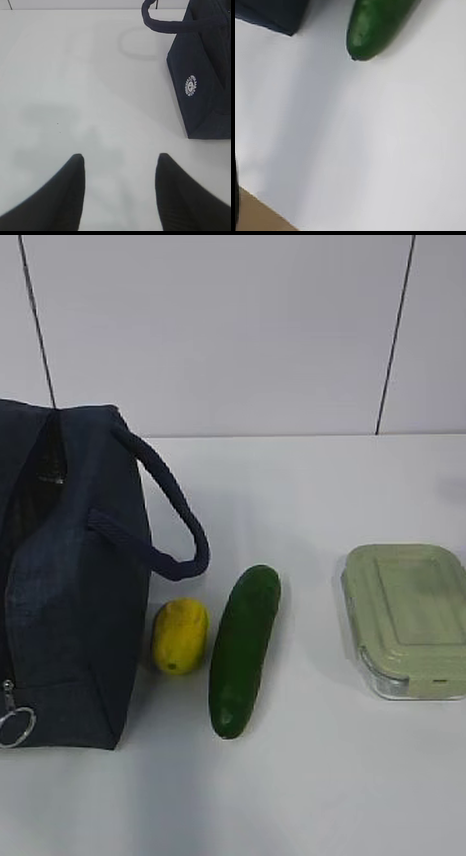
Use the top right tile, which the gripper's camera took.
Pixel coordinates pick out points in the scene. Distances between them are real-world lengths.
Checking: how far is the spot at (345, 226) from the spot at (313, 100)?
approx 107 mm

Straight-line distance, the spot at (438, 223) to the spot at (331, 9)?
Estimated: 198 mm.

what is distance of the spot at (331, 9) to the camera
Depth: 429 mm.

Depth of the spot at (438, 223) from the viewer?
351 mm from the camera.

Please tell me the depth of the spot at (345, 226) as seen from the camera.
Around 394 mm.

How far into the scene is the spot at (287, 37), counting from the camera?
Its depth is about 455 mm.

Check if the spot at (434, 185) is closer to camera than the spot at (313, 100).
yes

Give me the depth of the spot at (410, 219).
The spot at (410, 219) sits about 363 mm away.

